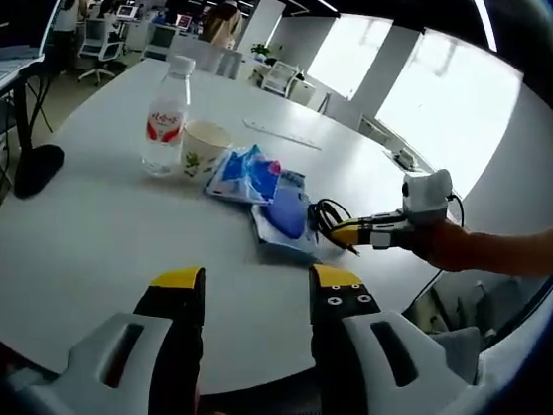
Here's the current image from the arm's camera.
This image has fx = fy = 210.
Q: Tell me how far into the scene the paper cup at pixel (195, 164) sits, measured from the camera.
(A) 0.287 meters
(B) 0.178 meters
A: A
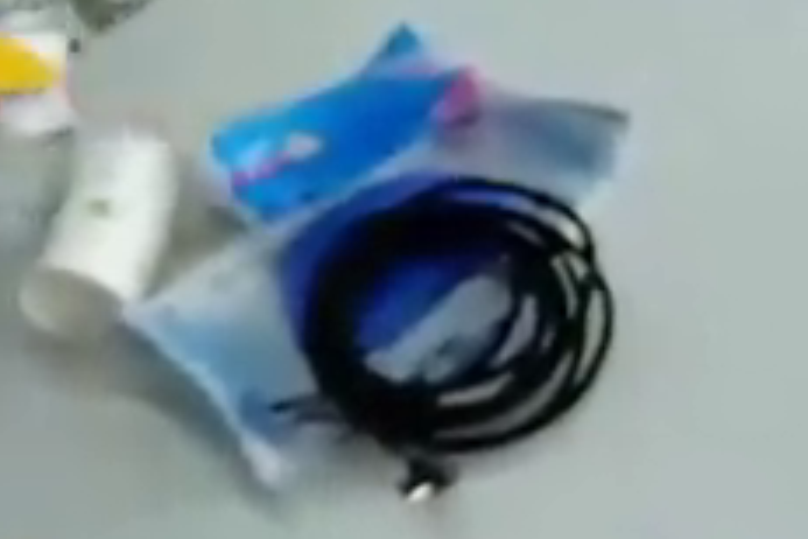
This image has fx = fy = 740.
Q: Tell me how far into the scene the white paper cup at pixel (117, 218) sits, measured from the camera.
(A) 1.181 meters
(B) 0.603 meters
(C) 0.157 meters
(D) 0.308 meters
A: D
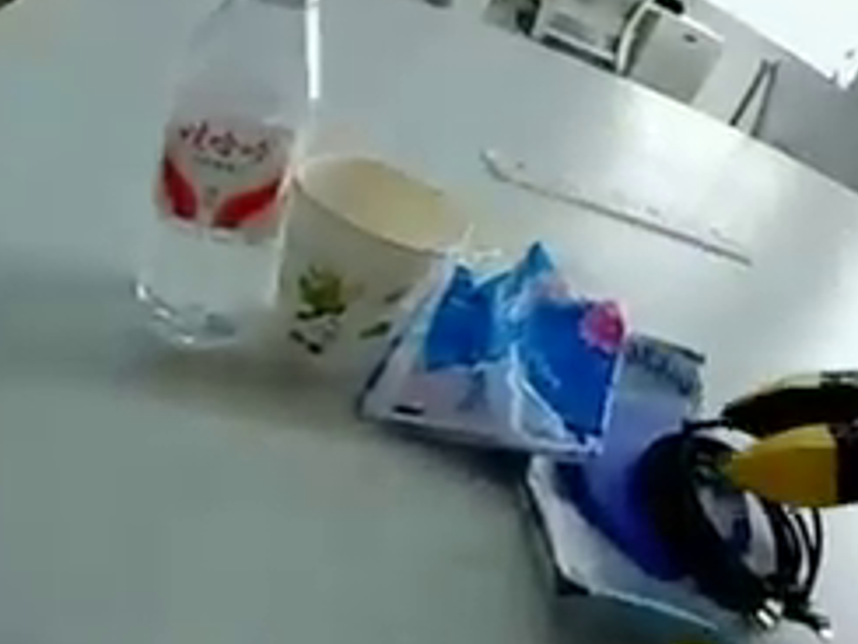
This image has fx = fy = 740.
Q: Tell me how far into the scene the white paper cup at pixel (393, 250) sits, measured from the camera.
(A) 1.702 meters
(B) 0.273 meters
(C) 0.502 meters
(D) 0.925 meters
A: B
